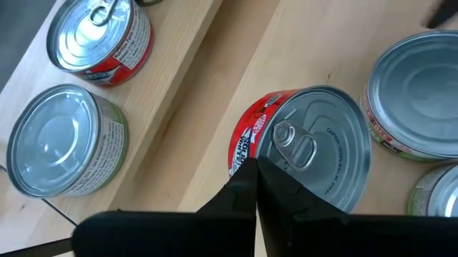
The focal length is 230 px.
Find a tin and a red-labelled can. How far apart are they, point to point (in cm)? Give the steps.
Tin: pixel (301, 128), depth ≈ 12.6 cm
Red-labelled can: pixel (101, 36), depth ≈ 18.3 cm
Difference in the image plane ≈ 15.9 cm
Depth difference = 18.3 − 12.6 = 5.7 cm
Distance = √(difference in the image plane² + depth difference²) = √(15.9² + 5.7²) = 16.9 cm
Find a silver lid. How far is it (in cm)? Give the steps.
Pixel: (412, 88)
Edges: (412, 36), (412, 148)
Apparent span = 148 − 36 = 112 px
Actual span ≈ 7.7 cm
Depth = focal length × actual span ÷ apparent span = 230 × 7.7 ÷ 112 = 15.8 cm
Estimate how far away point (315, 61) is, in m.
0.21
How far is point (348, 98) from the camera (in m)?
0.13
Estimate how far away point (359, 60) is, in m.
0.20
